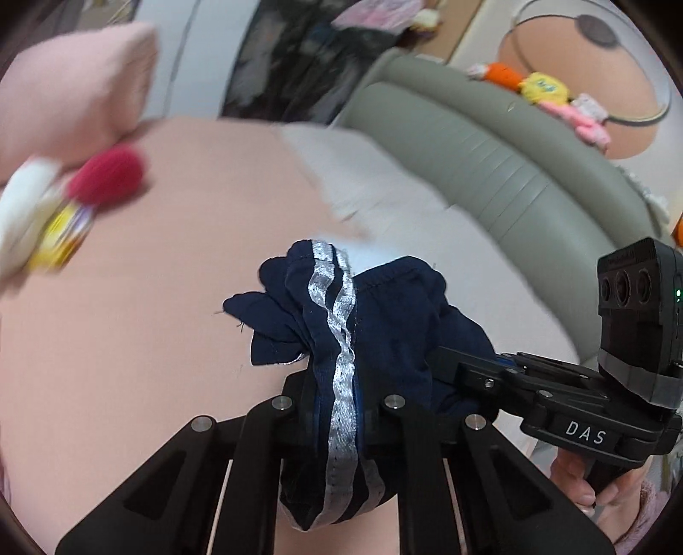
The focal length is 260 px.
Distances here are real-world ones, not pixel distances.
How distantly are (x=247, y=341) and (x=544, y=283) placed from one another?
779 millimetres

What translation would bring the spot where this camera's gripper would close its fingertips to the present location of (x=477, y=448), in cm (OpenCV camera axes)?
(4.1, 1.3, -7.3)

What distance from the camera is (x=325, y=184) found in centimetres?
70.9

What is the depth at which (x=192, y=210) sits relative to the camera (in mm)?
447

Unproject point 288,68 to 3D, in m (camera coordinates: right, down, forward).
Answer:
(-0.340, -1.550, 1.428)

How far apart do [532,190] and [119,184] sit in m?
1.063

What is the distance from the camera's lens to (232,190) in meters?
0.541

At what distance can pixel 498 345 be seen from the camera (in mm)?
431

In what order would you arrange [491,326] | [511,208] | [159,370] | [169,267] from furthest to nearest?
[511,208]
[491,326]
[169,267]
[159,370]

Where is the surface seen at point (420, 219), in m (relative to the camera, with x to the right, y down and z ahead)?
(0.225, -0.167, 0.667)

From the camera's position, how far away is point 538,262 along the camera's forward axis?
61.0cm

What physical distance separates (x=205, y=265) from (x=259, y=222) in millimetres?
159

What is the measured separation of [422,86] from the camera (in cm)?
89.1

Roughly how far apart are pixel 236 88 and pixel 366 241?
1687 millimetres

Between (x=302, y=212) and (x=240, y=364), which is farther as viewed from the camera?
(x=302, y=212)

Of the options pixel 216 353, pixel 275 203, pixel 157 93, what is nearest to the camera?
pixel 216 353

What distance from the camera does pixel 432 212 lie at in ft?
2.320

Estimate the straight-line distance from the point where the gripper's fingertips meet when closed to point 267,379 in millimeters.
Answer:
202

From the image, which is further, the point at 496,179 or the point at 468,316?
the point at 496,179

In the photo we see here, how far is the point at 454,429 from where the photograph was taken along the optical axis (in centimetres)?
7.0

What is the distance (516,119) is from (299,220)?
821mm

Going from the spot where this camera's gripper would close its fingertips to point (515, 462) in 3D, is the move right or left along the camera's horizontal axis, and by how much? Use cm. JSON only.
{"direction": "right", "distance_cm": 5.1}

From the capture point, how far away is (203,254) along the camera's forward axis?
1.269ft

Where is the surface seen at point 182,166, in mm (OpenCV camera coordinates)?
(-387, -294, 542)

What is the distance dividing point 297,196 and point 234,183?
0.515 feet

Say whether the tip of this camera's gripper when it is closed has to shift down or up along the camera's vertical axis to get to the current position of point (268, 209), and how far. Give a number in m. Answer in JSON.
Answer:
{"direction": "up", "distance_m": 0.191}

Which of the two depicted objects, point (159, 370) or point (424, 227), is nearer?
point (159, 370)
